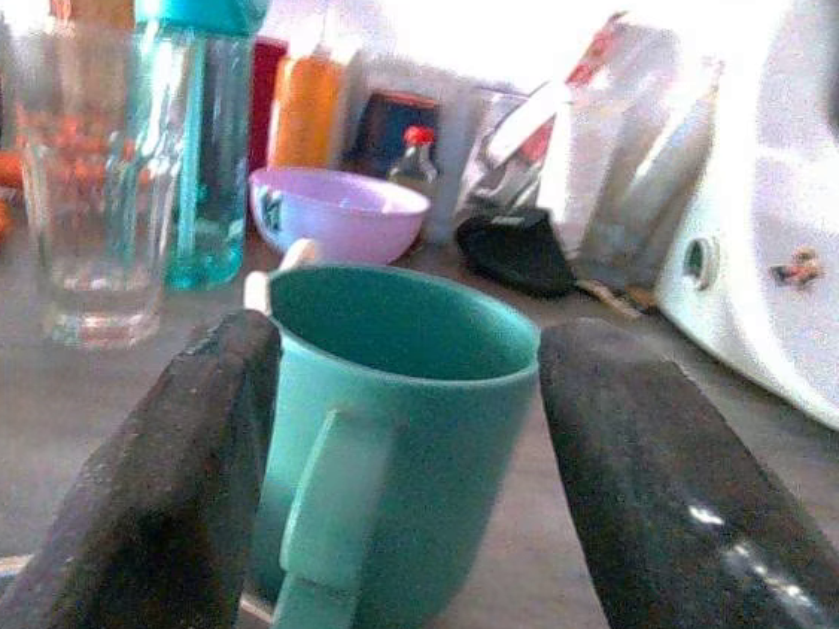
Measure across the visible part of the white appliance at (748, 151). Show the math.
Real size ≈ 24.6 cm
Endpoints: (748, 12), (748, 376)
Apparent size = 376 - 12 = 364 px
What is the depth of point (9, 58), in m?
0.25
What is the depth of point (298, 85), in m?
0.51
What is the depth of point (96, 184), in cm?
27.4
